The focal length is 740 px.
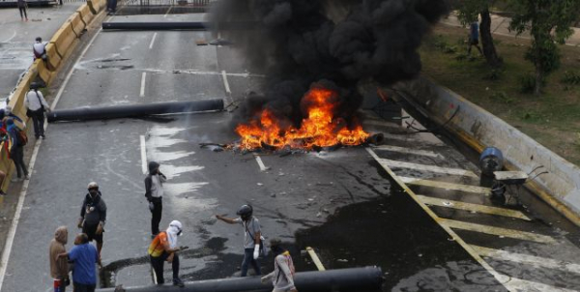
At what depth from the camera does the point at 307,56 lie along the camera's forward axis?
20719mm

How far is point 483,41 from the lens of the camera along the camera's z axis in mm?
26422

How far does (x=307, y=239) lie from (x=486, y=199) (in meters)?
4.60

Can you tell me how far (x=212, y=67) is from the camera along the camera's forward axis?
29.8m

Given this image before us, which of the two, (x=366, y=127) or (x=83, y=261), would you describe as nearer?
(x=83, y=261)

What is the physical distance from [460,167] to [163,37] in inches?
846

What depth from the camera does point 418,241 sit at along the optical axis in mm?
14289

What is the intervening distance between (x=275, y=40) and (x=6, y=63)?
13.2 m

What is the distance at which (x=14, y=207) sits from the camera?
1612cm

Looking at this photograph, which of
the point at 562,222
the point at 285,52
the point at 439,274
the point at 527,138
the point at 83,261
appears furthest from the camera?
the point at 285,52

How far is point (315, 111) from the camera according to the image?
784 inches

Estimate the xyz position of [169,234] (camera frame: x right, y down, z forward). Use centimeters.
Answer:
(-193, 142, 1182)

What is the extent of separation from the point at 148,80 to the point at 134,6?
18529 mm

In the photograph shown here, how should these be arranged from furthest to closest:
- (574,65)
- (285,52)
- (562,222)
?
(574,65), (285,52), (562,222)

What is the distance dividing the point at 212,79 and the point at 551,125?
41.6ft

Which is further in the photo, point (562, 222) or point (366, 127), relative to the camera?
point (366, 127)

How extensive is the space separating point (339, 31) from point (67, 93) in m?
11.1

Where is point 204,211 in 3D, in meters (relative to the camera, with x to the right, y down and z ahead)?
(-1.85, 1.41, 15.90)

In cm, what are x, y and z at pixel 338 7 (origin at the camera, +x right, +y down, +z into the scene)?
(149, -424, 2250)

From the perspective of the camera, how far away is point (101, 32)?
3747cm

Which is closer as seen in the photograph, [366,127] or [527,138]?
[527,138]

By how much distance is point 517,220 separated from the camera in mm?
15352

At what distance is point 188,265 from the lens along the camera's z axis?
1339cm
